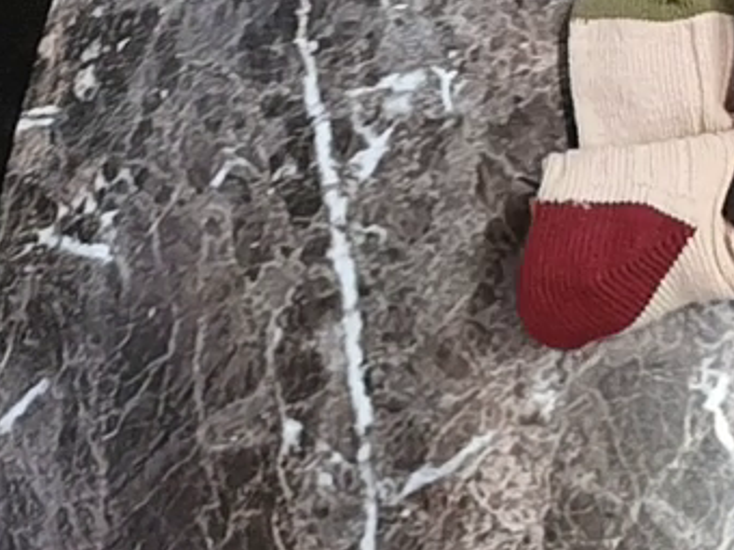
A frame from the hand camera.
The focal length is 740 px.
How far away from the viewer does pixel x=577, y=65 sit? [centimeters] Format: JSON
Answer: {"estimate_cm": 22.9}
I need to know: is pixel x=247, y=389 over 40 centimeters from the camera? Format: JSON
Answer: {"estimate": false}
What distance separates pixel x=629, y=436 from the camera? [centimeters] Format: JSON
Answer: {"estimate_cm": 21.3}
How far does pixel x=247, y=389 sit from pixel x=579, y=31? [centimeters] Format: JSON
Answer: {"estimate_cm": 16.3}
